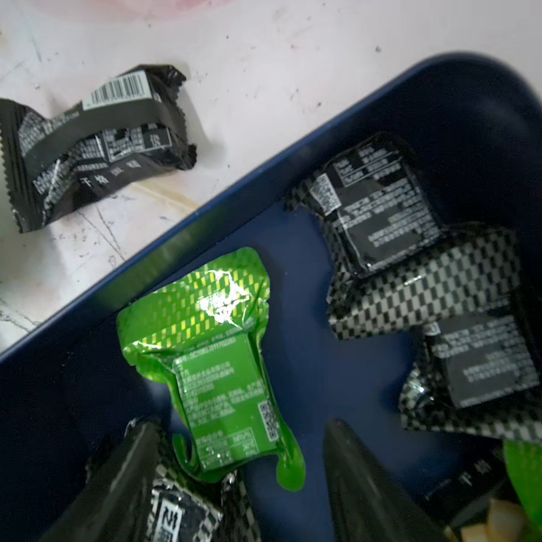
Q: The black check pack at pixel x=182, y=511 sideways from the fingers: how far? Answer in a sentence.
A: The off-center distance of the black check pack at pixel x=182, y=511 from the gripper centerline is 0.020 m left.
Q: vertical gripper-frame offset to the black check pack at pixel x=182, y=511? Answer in a sentence.
A: In the end effector's frame, the black check pack at pixel x=182, y=511's up/down displacement from the approach line is 0.037 m down.
